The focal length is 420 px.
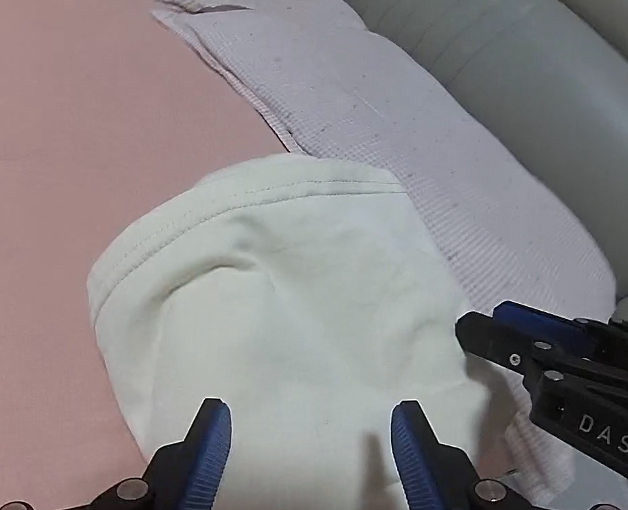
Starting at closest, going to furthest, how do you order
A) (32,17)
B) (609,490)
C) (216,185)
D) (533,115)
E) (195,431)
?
(195,431)
(216,185)
(32,17)
(609,490)
(533,115)

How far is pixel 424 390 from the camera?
14.4 cm

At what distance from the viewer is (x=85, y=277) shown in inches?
6.89

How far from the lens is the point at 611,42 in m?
0.55

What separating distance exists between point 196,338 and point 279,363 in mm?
26

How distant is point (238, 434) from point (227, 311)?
1.44 inches

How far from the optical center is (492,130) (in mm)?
644

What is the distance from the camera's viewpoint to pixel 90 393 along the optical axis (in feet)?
0.47

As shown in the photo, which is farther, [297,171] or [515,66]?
[515,66]

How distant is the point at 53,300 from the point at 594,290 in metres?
0.50

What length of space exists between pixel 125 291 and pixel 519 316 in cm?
14.4

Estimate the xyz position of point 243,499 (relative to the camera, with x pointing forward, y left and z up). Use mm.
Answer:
(99, 20, -68)

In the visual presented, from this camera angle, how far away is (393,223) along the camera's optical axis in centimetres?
18.1

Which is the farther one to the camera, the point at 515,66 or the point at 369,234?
the point at 515,66

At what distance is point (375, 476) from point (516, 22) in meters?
0.79

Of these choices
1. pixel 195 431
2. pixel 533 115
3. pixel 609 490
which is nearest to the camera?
pixel 195 431

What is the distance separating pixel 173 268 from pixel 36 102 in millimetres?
212

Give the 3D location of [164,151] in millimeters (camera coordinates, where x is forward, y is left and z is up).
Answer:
(265, 103, 73)

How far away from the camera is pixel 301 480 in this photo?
0.10 m

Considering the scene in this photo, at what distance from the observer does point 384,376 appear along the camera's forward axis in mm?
139

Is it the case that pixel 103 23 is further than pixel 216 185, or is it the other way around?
pixel 103 23

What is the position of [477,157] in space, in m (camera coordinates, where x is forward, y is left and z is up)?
(0.463, -0.198, 0.121)

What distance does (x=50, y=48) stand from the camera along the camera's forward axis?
266 mm
